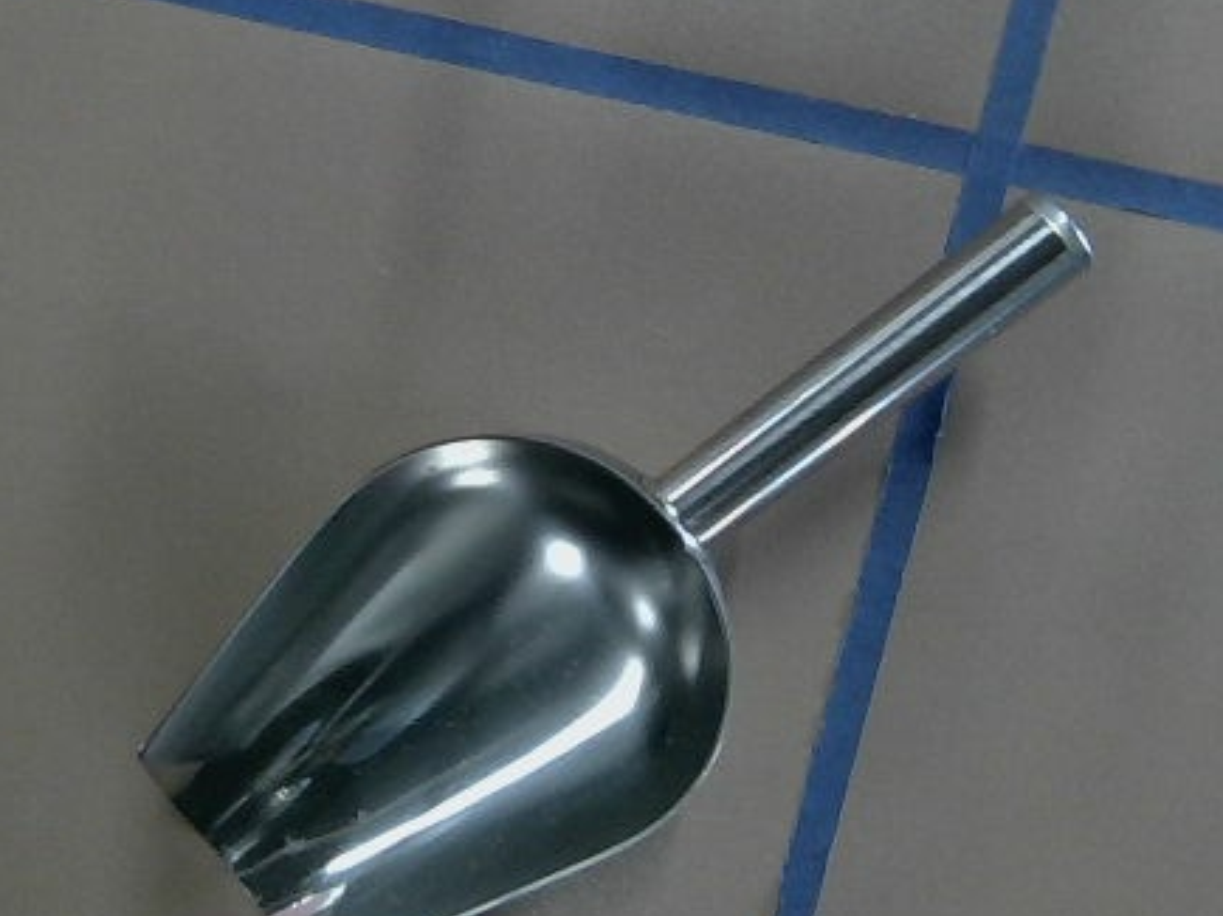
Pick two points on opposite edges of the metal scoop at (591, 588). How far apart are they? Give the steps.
Real size ~ 22.8 cm
Edges: (238, 869), (1064, 215)
Apparent size = sqrt((1064 - 238)**2 + (869 - 215)**2) = 1054 px
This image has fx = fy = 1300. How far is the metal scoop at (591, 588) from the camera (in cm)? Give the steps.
Depth = focal length * real size / apparent size = 1300 * 22.8 / 1054 = 28.1 cm
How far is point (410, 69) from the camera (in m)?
0.309
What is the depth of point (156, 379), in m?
0.319
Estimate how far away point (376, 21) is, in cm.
30.9
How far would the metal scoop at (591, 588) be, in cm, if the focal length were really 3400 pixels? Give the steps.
Depth = focal length * real size / apparent size = 3400 * 22.8 / 1054 = 73.5 cm
